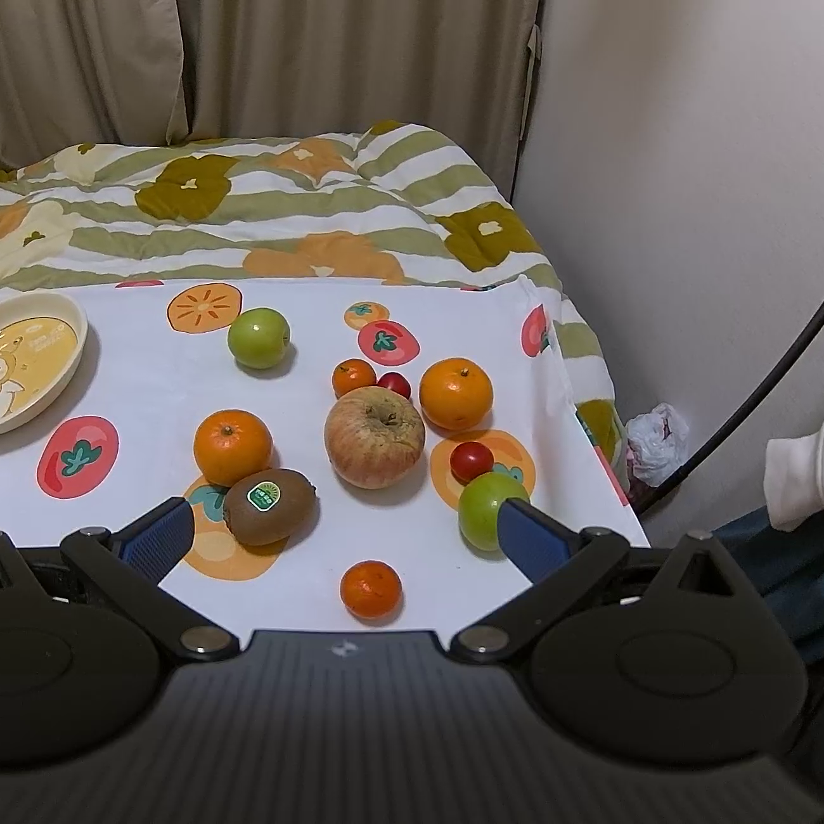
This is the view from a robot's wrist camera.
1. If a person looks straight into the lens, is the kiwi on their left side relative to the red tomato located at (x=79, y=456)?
Yes
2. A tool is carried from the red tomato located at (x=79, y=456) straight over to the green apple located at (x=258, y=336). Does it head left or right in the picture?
Right
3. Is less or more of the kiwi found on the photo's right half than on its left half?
Less
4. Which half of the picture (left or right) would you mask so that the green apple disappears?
Left
